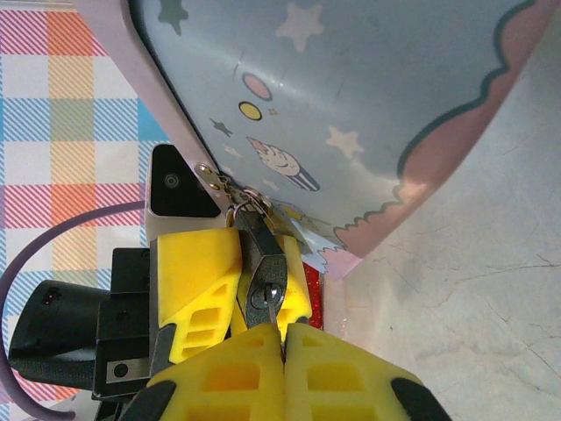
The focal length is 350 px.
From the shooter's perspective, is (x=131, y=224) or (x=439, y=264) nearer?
(x=439, y=264)

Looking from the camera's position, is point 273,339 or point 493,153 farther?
point 493,153

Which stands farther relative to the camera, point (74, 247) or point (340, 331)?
point (74, 247)

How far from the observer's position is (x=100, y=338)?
0.514 feet

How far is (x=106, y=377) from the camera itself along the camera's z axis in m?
0.157

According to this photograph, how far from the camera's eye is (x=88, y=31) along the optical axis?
0.698 metres

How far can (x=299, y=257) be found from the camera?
0.431 feet

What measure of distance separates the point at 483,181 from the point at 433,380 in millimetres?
138

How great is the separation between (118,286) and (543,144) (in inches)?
7.84

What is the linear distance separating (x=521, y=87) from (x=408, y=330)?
0.183 metres

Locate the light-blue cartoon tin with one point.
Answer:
(351,96)

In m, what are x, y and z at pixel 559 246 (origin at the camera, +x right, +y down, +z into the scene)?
(0.112, 0.014, 0.134)

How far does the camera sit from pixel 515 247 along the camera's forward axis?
156 millimetres

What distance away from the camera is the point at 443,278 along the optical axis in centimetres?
21.5

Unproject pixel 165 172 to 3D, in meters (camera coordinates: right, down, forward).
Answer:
(-0.063, -0.023, 0.196)

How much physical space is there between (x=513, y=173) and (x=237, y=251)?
0.432 ft

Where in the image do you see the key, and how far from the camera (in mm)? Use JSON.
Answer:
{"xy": [274, 309], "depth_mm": 118}

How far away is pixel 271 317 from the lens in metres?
0.116

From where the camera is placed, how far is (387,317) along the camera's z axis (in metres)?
0.300

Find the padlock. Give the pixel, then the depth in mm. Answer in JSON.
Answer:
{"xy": [266, 263], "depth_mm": 107}
